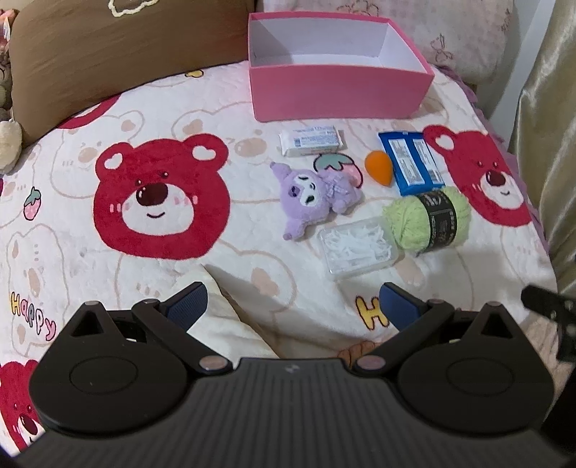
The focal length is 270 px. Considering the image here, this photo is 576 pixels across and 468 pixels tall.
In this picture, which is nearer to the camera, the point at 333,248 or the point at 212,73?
the point at 333,248

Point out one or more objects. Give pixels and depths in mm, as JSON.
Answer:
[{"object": "orange makeup sponge", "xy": [378, 164], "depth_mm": 356}, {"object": "bear-print blanket", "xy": [107, 270], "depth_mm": 301}, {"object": "blue snack packet", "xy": [412, 161], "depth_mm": 374}, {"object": "white tissue packet", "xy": [311, 140], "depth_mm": 378}, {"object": "pink cardboard box", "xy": [341, 91], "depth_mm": 360}, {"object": "purple plush toy", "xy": [316, 197], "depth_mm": 325}]

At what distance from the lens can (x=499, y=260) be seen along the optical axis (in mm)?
322

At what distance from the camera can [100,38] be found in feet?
1.056

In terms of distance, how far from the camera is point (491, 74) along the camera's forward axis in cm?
49.9

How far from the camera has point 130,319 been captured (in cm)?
8.5

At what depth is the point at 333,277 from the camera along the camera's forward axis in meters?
0.306

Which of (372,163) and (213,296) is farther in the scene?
(372,163)

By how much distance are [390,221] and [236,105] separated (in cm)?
31.4

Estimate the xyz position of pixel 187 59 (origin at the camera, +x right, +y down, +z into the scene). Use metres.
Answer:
(-0.203, -0.319, 0.429)

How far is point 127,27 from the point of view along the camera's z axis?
0.328 metres

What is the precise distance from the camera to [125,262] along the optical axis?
30.9 cm

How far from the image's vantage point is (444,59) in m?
0.471

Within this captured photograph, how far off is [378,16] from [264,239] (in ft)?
1.649

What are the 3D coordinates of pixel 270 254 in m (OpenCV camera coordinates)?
(-0.025, 0.039, 0.326)

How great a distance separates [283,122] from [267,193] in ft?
0.435

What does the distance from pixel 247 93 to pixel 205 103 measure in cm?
7.6

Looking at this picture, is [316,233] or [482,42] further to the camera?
[482,42]
